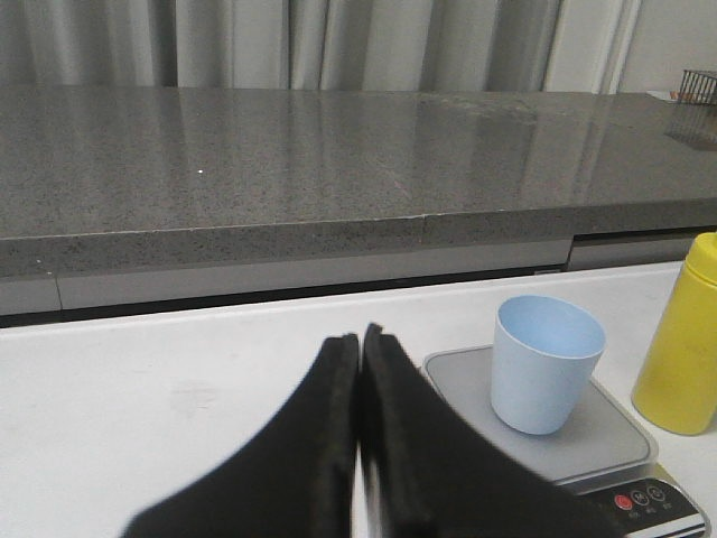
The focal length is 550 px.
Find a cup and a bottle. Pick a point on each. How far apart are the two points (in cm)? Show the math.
Cup: pixel (533, 333), depth ≈ 41.4 cm
Bottle: pixel (676, 389), depth ≈ 44.6 cm
Gap across the image ≈ 13.3 cm
Depth gap = 44.6 − 41.4 = 3.2 cm
Total distance = √(gap across the image² + depth gap²) = √(13.3² + 3.2²) = 13.7 cm
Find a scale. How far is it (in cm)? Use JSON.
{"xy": [601, 456], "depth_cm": 39.1}
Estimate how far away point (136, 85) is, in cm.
102.9
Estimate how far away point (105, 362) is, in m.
0.493
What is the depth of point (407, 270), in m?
0.638
